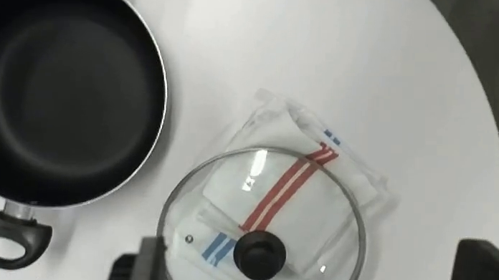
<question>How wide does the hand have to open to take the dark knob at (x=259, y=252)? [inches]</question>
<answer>Approximately 2 inches.</answer>
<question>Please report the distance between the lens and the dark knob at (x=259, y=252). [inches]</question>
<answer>It's 23 inches away.</answer>
